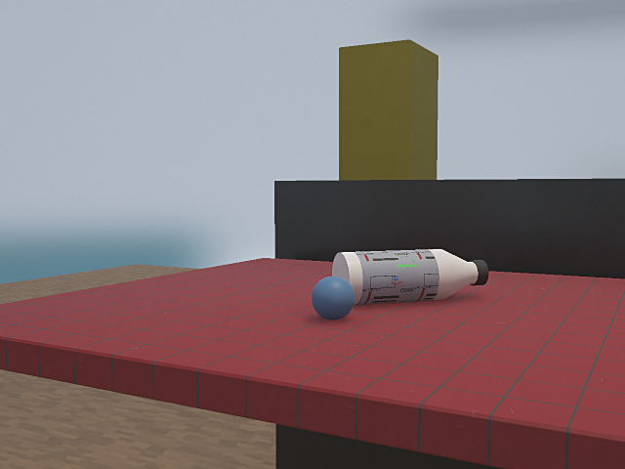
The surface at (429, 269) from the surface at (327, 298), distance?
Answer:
about 15.4 centimeters
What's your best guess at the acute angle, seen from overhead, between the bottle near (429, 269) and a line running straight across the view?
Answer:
about 17°
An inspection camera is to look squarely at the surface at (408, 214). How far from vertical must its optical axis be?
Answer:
about 90°
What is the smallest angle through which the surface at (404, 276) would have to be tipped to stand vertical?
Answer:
about 9°
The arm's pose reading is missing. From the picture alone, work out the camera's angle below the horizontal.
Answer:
about 4°
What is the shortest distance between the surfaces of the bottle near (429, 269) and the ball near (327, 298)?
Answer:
about 3.4 centimeters
